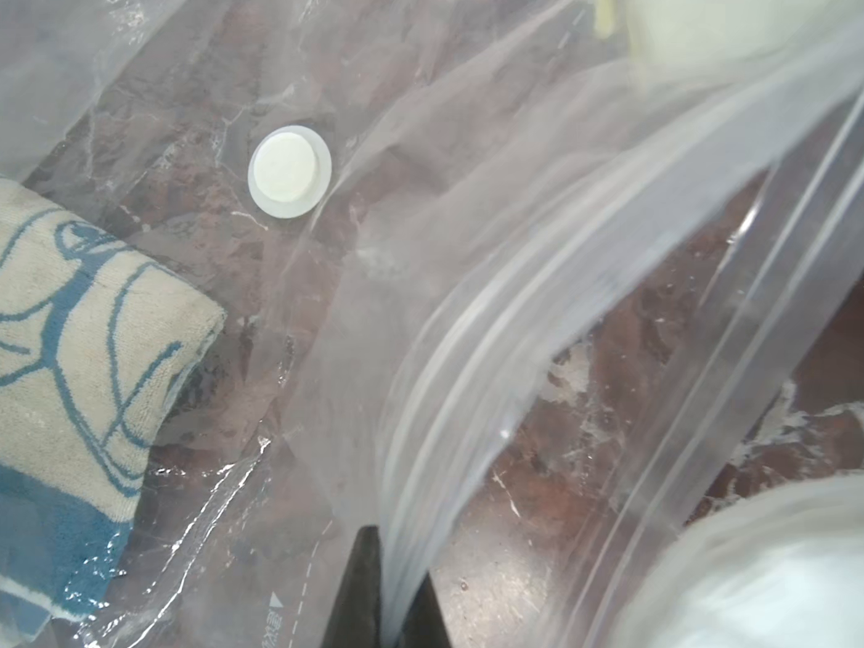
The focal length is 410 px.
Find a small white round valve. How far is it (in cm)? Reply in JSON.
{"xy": [289, 174], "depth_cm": 27.1}
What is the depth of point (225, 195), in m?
0.272
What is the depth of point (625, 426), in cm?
23.9
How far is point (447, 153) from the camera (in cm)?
26.6
